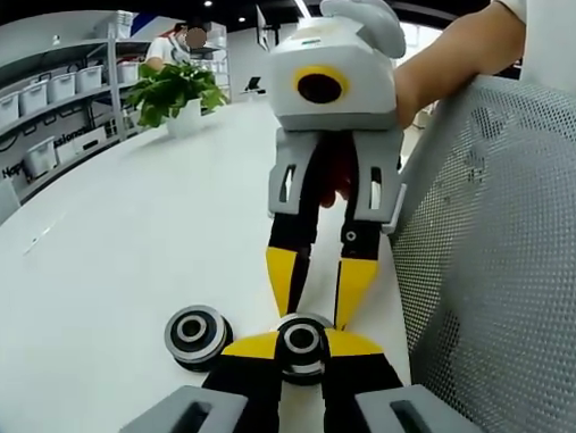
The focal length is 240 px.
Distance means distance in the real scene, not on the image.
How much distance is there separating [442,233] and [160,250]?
0.28 meters

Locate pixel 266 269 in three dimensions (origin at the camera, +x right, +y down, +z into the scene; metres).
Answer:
(-0.018, 0.044, 0.198)

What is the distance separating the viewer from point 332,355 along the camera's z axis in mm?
80

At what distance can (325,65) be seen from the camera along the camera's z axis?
0.324ft

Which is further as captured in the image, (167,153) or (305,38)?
(167,153)

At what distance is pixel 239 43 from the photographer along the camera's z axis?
4.30m

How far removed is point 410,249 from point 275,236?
0.476 ft

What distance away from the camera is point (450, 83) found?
17.3cm

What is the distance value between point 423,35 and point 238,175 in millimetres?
6155

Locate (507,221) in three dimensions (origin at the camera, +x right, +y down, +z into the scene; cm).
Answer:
(15.6, 0.2, 12.0)

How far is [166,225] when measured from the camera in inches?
10.68

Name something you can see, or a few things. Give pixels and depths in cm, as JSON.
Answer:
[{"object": "potted plant", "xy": [174, 92], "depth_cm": 66.9}]

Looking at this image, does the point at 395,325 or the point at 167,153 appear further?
the point at 167,153

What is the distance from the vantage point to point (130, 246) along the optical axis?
24.0 cm

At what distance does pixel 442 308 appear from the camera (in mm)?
149

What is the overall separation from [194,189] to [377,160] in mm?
297

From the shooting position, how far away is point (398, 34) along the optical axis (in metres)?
0.09

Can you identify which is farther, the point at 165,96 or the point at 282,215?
the point at 165,96
